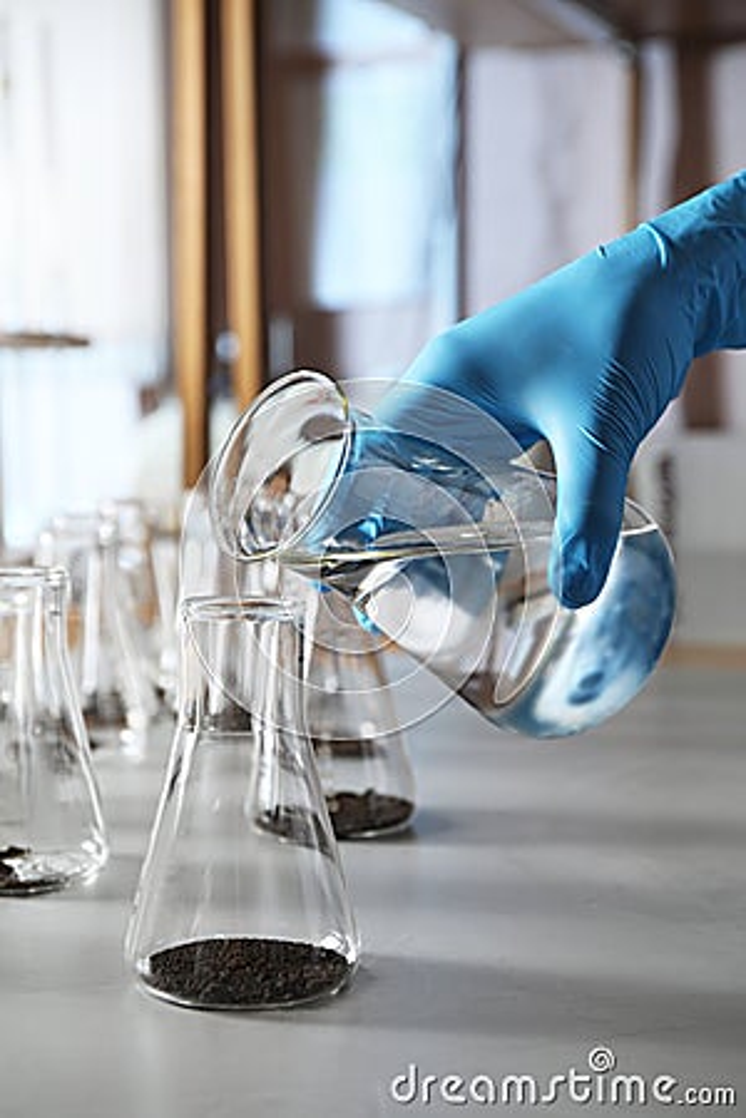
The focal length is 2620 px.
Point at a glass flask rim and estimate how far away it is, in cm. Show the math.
Pixel: (334, 458)
Opposite edges: (234, 557), (326, 373)
Apparent span = sqrt((326 - 234)**2 + (557 - 373)**2) = 206 px
Physical span ~ 5.7 cm
Distance from the camera = focal length * physical span / apparent span = 2620 * 5.7 / 206 = 72.5 cm
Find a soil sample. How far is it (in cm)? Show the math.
Pixel: (244, 972)
Opposite edges: (142, 975), (349, 972)
Apparent span = sqrt((349 - 142)**2 + (975 - 972)**2) = 207 px
Physical span ~ 5.4 cm
Distance from the camera = focal length * physical span / apparent span = 2620 * 5.4 / 207 = 68.3 cm
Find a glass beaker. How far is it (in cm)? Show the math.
Pixel: (441, 547)
Opposite edges: (237, 423), (650, 672)
Apparent span = sqrt((650 - 237)**2 + (672 - 423)**2) = 482 px
Physical span ~ 14.0 cm
Distance from the camera = focal length * physical span / apparent span = 2620 * 14.0 / 482 = 76.1 cm
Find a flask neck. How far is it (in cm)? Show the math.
Pixel: (239, 664)
Opposite edges: (237, 599), (242, 731)
Apparent span = sqrt((242 - 237)**2 + (731 - 599)**2) = 132 px
Physical span ~ 3.6 cm
Distance from the camera = focal length * physical span / apparent span = 2620 * 3.6 / 132 = 71.5 cm
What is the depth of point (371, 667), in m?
0.829
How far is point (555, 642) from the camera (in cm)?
86.5
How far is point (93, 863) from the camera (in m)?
0.809
